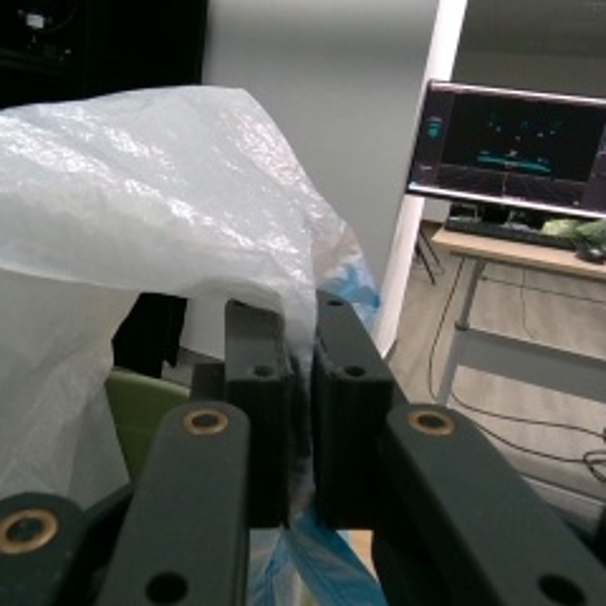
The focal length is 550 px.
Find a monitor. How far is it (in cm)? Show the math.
Position in the image: (518, 147)
Edges: (518, 205), (529, 92)
Span in the image = sqrt((529 - 518)**2 + (205 - 92)**2) = 114 px
True span ~ 33.6 cm
Depth = focal length * true span / span in the image = 550 * 33.6 / 114 = 162.1 cm
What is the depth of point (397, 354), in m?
2.606
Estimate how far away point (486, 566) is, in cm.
5.3
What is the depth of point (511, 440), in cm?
197.2
